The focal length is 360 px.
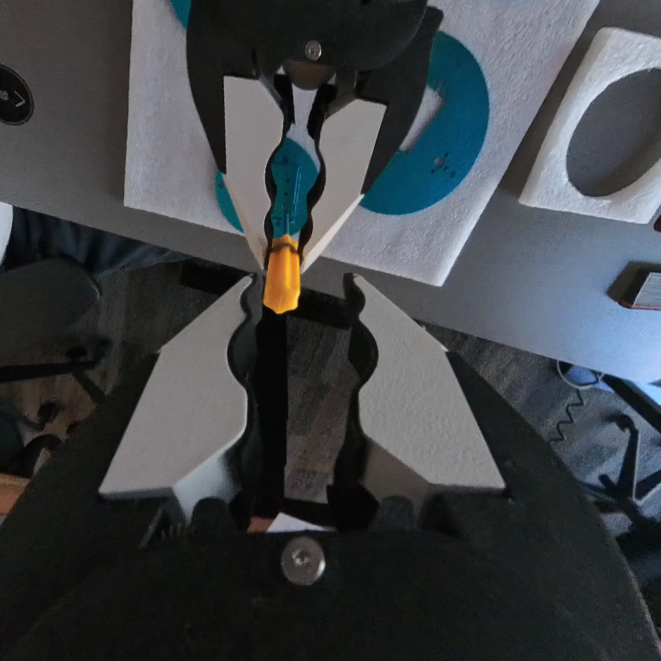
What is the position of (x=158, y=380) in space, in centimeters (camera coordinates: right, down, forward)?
(-4.2, 1.2, 8.4)

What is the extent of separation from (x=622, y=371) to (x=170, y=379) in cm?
52.7

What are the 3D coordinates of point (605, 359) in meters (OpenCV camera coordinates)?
(0.309, 0.032, 0.434)

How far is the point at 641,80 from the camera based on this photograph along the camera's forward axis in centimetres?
26.6

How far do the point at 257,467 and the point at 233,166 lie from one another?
531 millimetres

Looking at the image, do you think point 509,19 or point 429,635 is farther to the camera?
point 509,19

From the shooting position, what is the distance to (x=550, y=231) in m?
0.33

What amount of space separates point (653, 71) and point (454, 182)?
15.1 centimetres

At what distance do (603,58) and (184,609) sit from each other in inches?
13.90

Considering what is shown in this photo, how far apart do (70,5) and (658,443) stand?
7.958 feet

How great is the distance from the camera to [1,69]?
0.677ft

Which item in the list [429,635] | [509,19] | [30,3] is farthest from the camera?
[509,19]

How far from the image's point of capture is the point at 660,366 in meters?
0.45

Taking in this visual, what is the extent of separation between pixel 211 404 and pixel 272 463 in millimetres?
581

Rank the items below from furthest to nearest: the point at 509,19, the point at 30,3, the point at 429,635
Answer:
the point at 509,19 > the point at 30,3 > the point at 429,635

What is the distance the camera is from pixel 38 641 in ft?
0.14

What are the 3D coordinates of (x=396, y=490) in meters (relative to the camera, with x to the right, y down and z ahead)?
(0.012, 0.030, 0.070)

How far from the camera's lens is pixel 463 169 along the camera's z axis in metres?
0.28

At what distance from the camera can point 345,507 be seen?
1.799ft

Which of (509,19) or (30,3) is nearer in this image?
(30,3)

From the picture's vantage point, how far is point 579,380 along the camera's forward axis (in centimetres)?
143.7

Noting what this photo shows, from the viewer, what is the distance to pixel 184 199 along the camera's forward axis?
0.874ft
